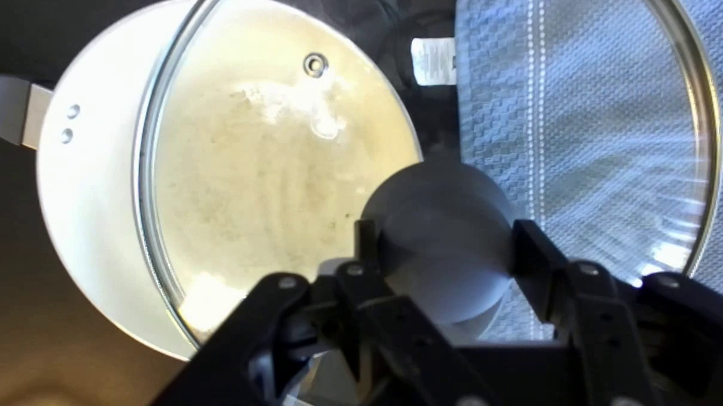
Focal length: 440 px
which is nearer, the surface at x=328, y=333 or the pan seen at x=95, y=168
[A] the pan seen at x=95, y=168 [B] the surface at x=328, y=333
B
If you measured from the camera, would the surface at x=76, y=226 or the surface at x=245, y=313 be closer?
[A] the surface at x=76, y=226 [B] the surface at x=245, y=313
B
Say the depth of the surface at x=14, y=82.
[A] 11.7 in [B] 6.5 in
A
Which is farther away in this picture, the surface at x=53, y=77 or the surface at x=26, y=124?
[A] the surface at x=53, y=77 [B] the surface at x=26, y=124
A
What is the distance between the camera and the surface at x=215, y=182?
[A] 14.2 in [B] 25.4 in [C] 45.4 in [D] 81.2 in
A
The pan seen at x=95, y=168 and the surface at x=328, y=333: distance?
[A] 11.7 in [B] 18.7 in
A
